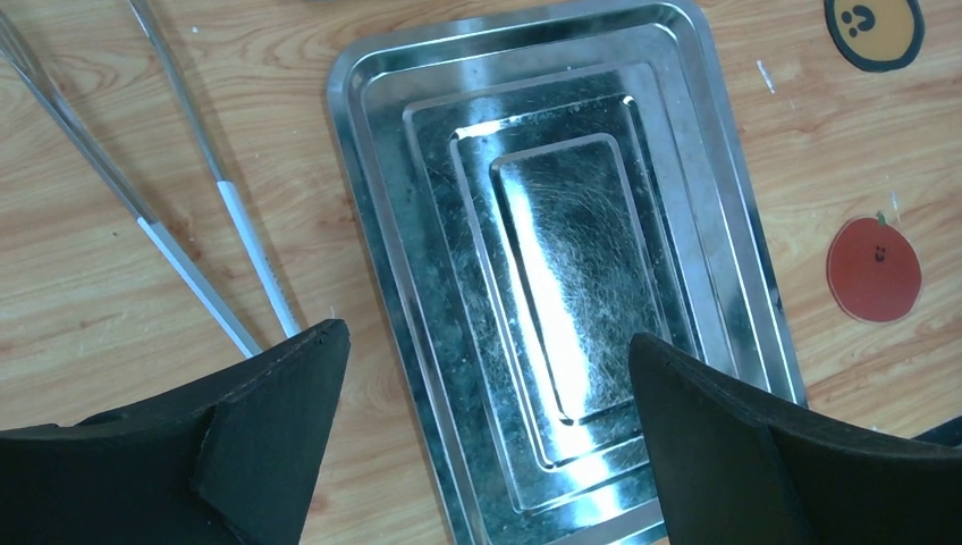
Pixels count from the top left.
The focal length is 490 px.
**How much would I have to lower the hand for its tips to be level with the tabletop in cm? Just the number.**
15.3

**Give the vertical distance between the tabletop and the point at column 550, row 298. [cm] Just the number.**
0.0

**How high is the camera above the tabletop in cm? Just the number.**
30.0

